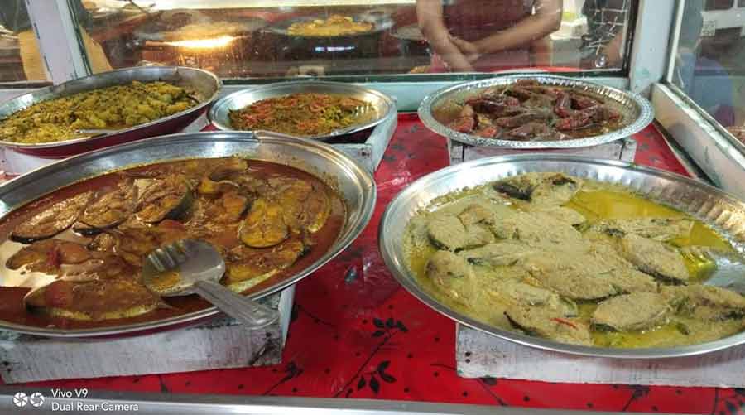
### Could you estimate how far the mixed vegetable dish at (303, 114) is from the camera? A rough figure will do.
Approximately 50 inches.

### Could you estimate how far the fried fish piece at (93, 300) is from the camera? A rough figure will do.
Approximately 31 inches.

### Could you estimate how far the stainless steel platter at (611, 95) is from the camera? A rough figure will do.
Approximately 52 inches.

